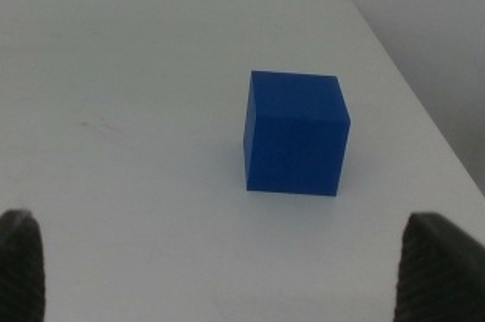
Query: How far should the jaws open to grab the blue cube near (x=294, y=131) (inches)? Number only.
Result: 2.1
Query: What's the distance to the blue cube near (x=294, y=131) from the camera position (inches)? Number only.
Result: 14.6
